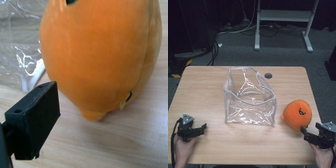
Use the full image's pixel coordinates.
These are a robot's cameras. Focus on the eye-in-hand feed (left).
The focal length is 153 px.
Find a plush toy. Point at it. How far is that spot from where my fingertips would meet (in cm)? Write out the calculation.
Where the fingertips would meet: pixel (118, 92), depth ≈ 11.2 cm
Plush toy: pixel (101, 52), depth ≈ 10.0 cm
Ahead = object depth − fingertip depth = 10.0 − 11.2 = -1.2 cm
Right of the fingertips ≈ -1.2 cm
Down from the fingertips ≈ -2.7 cm
Distance = √(ahead² + right² + down²) = √((-1.2)² + (-1.2)² + (-2.7)²) = 3.2 cm
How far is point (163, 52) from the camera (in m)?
0.216
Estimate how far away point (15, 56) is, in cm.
28.0
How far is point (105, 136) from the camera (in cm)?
15.7
